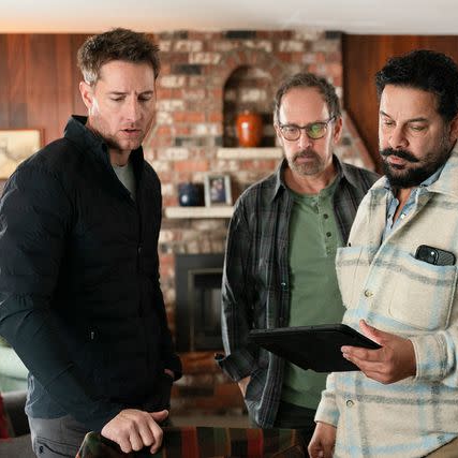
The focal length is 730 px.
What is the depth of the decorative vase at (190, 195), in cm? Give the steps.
Edges: (177, 194), (204, 194)
True size ~ 19.6 cm
Size in pixels = 204 - 177 = 27 px
Depth = focal length * true size / size in pixels = 730 * 19.6 / 27 = 529.9 cm
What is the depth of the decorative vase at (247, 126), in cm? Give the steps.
Edges: (249, 110), (249, 147)
True size ~ 27.9 cm
Size in pixels = 147 - 110 = 37 px
Depth = focal length * true size / size in pixels = 730 * 27.9 / 37 = 550.5 cm
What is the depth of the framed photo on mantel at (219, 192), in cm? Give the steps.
Edges: (217, 173), (217, 206)
True size ~ 24.1 cm
Size in pixels = 206 - 173 = 33 px
Depth = focal length * true size / size in pixels = 730 * 24.1 / 33 = 533.1 cm
